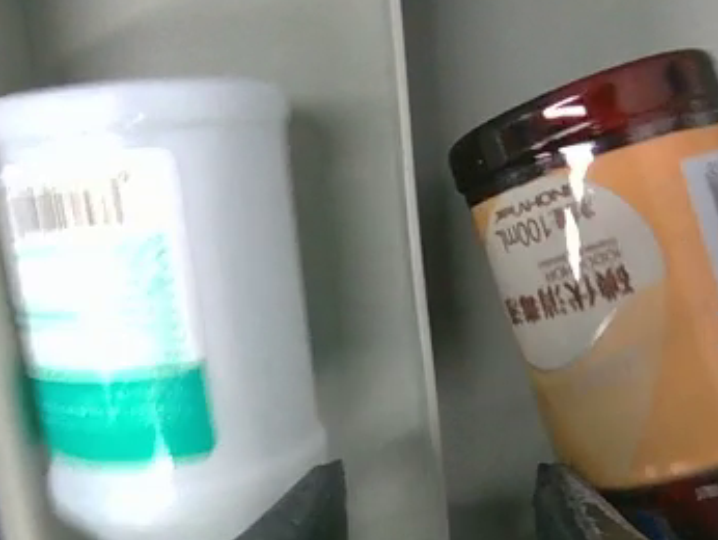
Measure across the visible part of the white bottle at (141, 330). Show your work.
Actual span ≈ 4.1 cm
Edge pixels: (27, 355), (301, 297)
Span in the image = √((301 − 27)² + (355 − 297)²) = 280 px
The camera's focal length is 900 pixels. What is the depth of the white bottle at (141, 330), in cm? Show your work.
Distance from the camera = focal length × actual span ÷ span in the image = 900 × 4.1 ÷ 280 = 13.2 cm
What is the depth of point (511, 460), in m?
0.19
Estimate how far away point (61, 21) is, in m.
0.16
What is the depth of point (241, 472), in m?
0.13
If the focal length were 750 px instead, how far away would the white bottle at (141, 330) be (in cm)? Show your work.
Distance from the camera = focal length × actual span ÷ span in the image = 750 × 4.1 ÷ 280 = 11.0 cm
